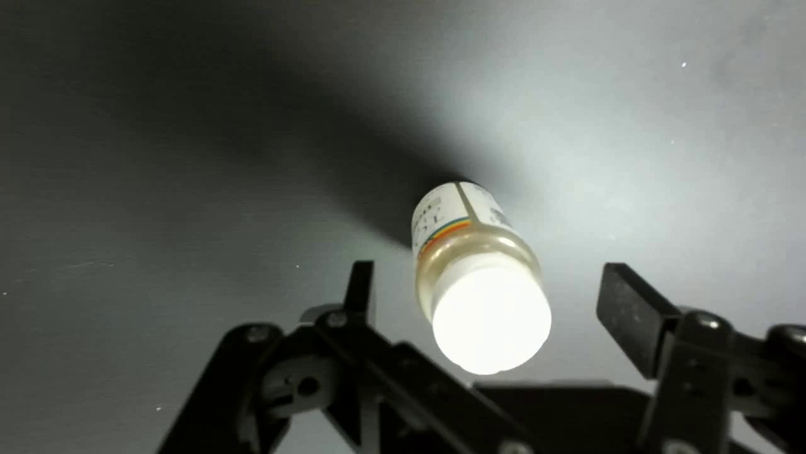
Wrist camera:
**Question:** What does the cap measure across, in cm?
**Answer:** 4.0

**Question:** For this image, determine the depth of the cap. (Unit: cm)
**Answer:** 16.0

